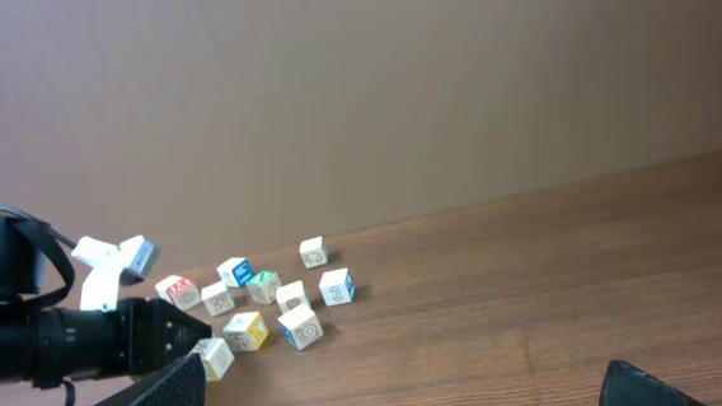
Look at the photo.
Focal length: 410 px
After turning this image 90 degrees to the left, is the pale cube located at (212, 350) in the top or bottom half?
=> bottom
If I put my fingers on the left side of the ball cube located at (337, 287), from the camera's view, are they between the ball cube located at (337, 287) and the pale cube located at (212, 350)?
=> yes
If this image were a map with north pointing down, which of the pale cube located at (212, 350) or the ball cube located at (337, 287) would lie further north?
=> the pale cube
